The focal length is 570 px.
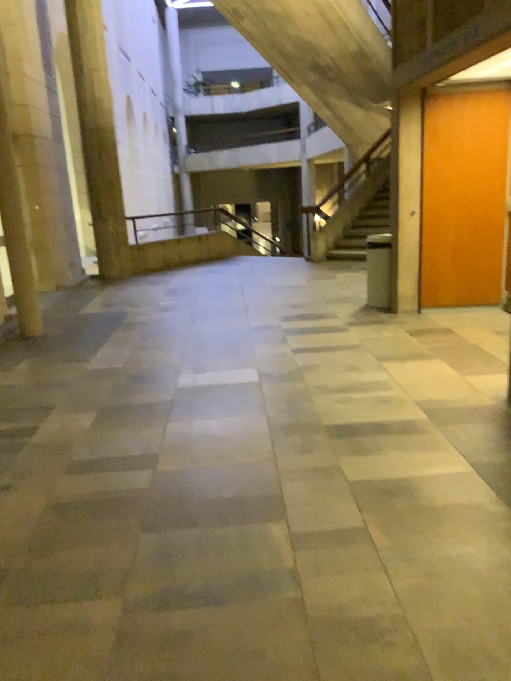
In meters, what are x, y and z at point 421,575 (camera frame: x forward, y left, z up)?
(1.96, -0.57, -0.81)

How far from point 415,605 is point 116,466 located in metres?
1.62

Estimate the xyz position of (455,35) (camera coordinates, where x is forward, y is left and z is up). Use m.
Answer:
(3.77, -1.34, 2.03)

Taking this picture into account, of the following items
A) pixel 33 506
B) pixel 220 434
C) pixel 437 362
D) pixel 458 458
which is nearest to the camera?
pixel 33 506

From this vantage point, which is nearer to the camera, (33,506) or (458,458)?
(33,506)

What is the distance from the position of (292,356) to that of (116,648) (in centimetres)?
297

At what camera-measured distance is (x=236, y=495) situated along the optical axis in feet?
8.34

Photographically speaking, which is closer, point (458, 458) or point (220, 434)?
point (458, 458)

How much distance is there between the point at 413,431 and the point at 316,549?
1.18 m

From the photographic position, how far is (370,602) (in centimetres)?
185

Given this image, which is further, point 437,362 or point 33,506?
point 437,362

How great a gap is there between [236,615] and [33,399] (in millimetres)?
2571

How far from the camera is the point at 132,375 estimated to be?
4.30 metres

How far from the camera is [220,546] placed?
219cm

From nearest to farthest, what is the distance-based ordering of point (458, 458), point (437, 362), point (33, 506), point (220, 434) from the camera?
point (33, 506) → point (458, 458) → point (220, 434) → point (437, 362)

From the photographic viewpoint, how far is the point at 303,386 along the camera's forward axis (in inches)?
152

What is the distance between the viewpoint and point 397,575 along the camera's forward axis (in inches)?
77.6

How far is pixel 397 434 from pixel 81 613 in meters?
1.83

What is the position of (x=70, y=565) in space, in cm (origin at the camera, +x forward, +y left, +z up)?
(212, 69, -84)

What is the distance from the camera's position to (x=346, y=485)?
2.58 meters

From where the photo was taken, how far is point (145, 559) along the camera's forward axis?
2.13m

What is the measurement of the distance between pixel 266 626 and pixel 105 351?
356cm

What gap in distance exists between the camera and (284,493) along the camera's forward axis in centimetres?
254
